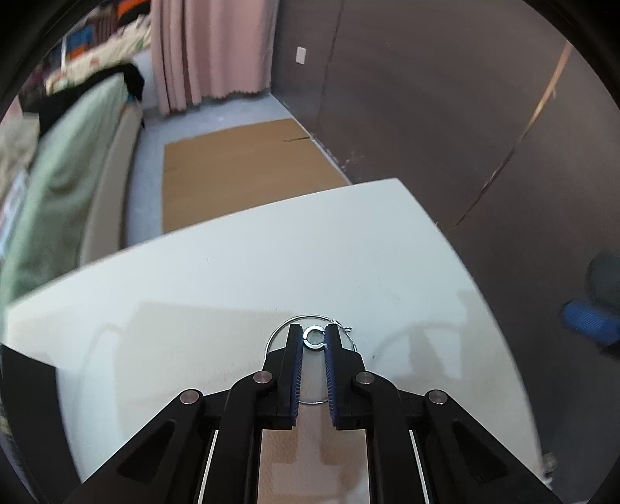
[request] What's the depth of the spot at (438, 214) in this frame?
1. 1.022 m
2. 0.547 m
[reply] 2.
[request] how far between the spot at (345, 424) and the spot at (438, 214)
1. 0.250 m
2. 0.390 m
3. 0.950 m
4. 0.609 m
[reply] 4.
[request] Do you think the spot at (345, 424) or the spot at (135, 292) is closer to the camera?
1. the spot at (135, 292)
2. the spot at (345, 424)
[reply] 2.
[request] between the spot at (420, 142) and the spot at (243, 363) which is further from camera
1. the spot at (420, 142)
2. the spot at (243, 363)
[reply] 1.
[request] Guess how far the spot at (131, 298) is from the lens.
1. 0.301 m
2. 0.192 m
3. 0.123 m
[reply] 3.
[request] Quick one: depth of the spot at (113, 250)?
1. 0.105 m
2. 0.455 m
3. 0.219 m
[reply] 2.
